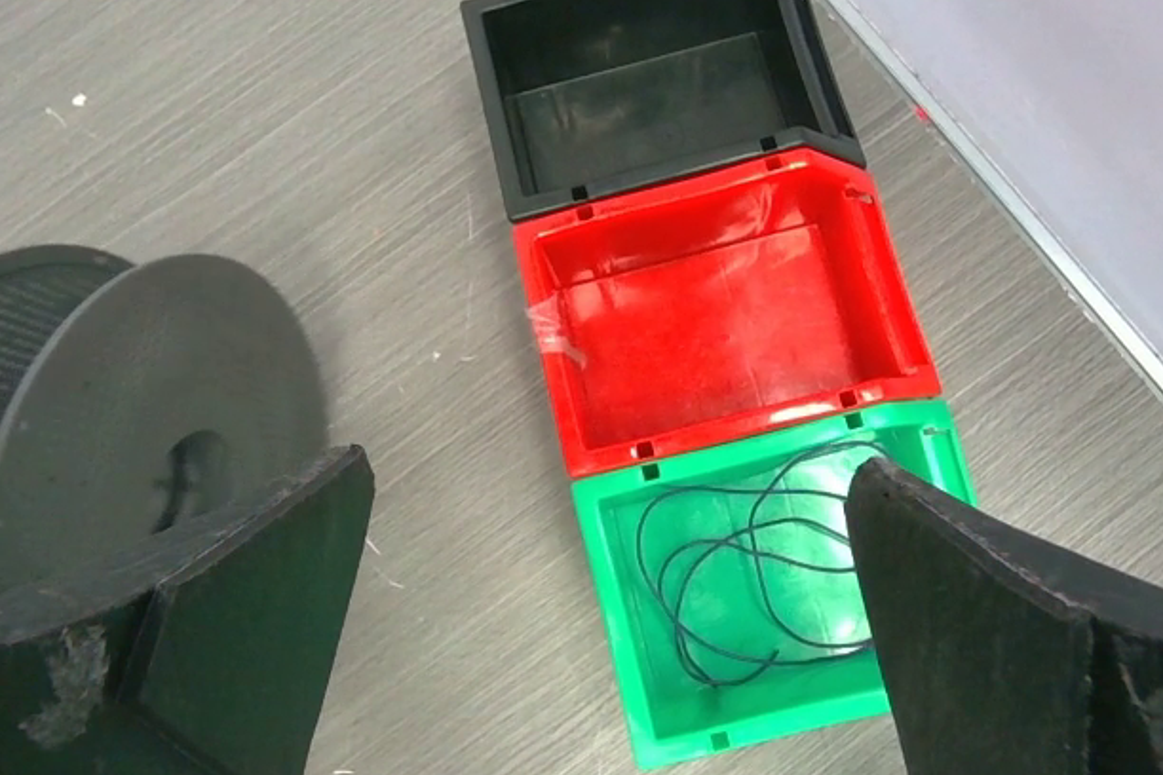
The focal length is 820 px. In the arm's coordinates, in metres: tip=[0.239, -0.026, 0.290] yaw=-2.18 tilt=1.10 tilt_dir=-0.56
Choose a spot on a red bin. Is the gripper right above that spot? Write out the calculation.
Red bin: at (719, 318)
Going straight down, the gripper lands at: (665, 533)
Error right in the picture ≈ 0.031 m
Error up in the picture ≈ 0.113 m
Picture right, in the arm's axes = (cos(yaw), sin(yaw)) = (cos(-2.18), sin(-2.18)) = (-0.572, -0.820)
Picture up, in the arm's axes = (-sin(yaw), cos(yaw)) = (0.820, -0.572)
Move = error right × picture right + error up × picture up = 0.031 × (-0.572, -0.820) + 0.113 × (0.820, -0.572) = (0.075, -0.090) m
Goal = tip + move = (0.239, -0.026) + (0.075, -0.090) = (0.314, -0.116) m
Length of the move = √(0.075² + (-0.090)²) = 0.117 m
Lined up (within 0.02 m)? 0.117 ≥ 0.02, so no
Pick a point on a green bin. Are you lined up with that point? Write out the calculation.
Green bin: at (609, 620)
Going straight down, the gripper lands at: (665, 533)
Error right in the picture ≈ -0.020 m
Error up in the picture ≈ -0.038 m
Picture right, in the arm's axes = (cos(yaw), sin(yaw)) = (cos(-2.18), sin(-2.18)) = (-0.572, -0.820)
Picture up, in the arm's axes = (-sin(yaw), cos(yaw)) = (0.820, -0.572)
Move = error right × picture right + error up × picture up = -0.020 × (-0.572, -0.820) + (-0.038) × (0.820, -0.572) = (-0.020, 0.038) m
Goal = tip + move = (0.239, -0.026) + (-0.020, 0.038) = (0.219, 0.012) m
Length of the move = √((-0.020)² + 0.038²) = 0.043 m
Lined up (within 0.02 m)? 0.043 ≥ 0.02, so no
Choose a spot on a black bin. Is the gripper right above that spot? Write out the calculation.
Black bin: at (643, 75)
Going straight down, the gripper lands at: (665, 533)
Error right in the picture ≈ -0.009 m
Error up in the picture ≈ 0.257 m
Picture right, in the arm's axes = (cos(yaw), sin(yaw)) = (cos(-2.18), sin(-2.18)) = (-0.572, -0.820)
Picture up, in the arm's axes = (-sin(yaw), cos(yaw)) = (0.820, -0.572)
Move = error right × picture right + error up × picture up = -0.009 × (-0.572, -0.820) + 0.257 × (0.820, -0.572) = (0.216, -0.140) m
Goal = tip + move = (0.239, -0.026) + (0.216, -0.140) = (0.455, -0.166) m
Length of the move = √(0.216² + (-0.140)²) = 0.257 m
Lined up (within 0.02 m)? 0.257 ≥ 0.02, so no
